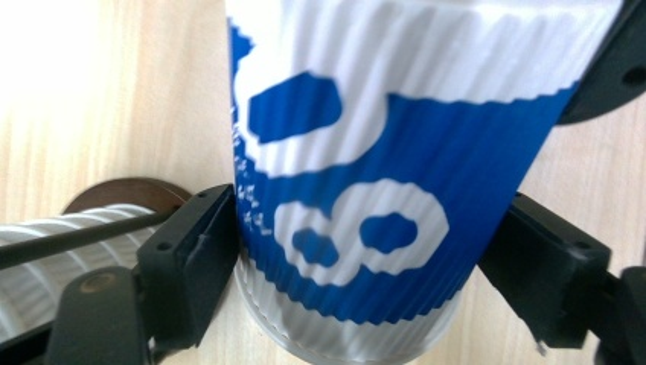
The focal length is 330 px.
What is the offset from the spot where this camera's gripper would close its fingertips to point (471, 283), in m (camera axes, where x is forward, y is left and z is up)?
(0.068, -0.072, -0.048)

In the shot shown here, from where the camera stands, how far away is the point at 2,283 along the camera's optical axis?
0.316 ft

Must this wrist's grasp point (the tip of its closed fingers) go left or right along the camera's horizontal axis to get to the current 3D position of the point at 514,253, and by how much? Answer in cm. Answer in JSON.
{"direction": "right", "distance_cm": 3.3}

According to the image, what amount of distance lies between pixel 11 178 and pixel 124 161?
77 millimetres

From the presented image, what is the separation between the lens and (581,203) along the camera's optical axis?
6.86 inches

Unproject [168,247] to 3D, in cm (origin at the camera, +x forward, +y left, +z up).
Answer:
(6.4, 3.0, -1.3)

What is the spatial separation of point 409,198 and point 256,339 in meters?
0.182

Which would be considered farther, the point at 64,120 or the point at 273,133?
the point at 64,120

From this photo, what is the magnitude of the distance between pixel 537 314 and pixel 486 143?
1.78 inches

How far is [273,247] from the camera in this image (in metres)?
0.062

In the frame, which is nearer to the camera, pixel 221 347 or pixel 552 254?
pixel 552 254

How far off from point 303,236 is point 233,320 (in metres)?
0.167

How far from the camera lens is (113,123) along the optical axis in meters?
0.200

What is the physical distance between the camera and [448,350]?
185 mm

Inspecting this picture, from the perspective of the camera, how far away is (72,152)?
20.3 centimetres

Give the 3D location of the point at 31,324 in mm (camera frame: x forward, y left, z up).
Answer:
(97, 86, -42)

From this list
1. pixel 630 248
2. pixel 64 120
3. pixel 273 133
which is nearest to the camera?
pixel 273 133

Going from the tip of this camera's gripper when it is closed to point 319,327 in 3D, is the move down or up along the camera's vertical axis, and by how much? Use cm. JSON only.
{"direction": "down", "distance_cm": 2.3}

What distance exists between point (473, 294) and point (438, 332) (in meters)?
0.118

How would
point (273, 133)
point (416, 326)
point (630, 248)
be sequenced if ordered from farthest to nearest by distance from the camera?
1. point (630, 248)
2. point (416, 326)
3. point (273, 133)

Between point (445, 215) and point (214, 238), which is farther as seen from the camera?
point (214, 238)

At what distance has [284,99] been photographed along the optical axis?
4.3 cm

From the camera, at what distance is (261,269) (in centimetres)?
7.0

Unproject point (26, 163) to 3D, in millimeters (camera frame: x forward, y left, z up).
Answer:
(206, 186, 12)

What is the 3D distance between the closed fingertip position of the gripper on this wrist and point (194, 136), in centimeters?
12.3

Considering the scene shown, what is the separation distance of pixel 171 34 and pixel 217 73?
37 mm

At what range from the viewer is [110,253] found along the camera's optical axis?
0.136m
